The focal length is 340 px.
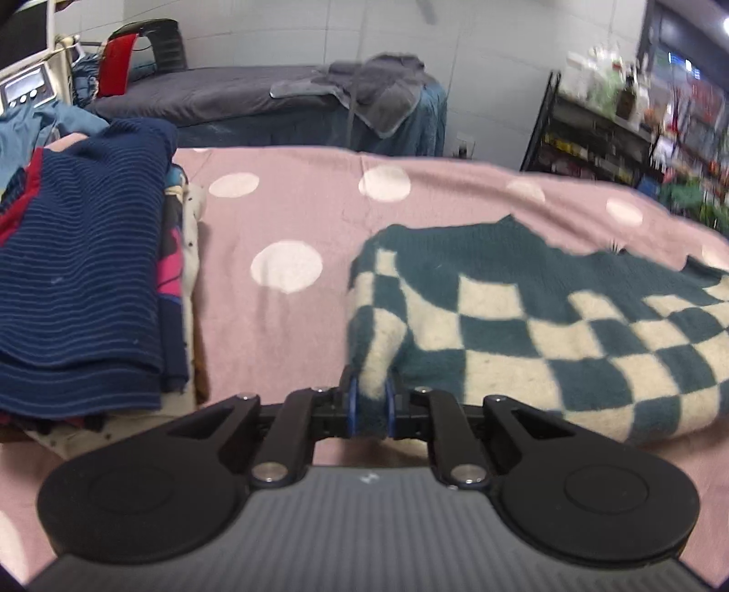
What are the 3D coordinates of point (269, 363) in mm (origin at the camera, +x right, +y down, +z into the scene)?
(-70, 50, 231)

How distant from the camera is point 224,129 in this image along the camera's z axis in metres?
0.857

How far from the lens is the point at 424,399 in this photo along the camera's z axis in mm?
102

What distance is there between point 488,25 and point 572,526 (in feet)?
4.854

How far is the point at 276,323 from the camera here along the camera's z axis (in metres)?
0.260

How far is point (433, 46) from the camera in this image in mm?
1094

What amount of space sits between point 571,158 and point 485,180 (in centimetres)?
58.5

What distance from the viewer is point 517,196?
15.97 inches

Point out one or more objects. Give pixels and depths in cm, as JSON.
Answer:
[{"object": "grey-covered couch", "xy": [272, 104], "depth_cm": 76.5}, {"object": "pink dotted cover", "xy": [296, 219], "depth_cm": 36.4}]

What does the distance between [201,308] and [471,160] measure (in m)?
1.385

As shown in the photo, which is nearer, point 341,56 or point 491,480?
point 491,480

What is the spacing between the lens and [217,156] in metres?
0.473

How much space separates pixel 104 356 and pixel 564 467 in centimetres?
18.9

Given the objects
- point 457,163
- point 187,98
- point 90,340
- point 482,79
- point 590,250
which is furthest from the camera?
point 482,79

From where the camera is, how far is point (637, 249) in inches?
13.80

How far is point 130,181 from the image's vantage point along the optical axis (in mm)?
186

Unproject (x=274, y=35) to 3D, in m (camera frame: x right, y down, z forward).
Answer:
(-0.450, -1.236, 1.235)

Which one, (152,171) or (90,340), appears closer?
(90,340)
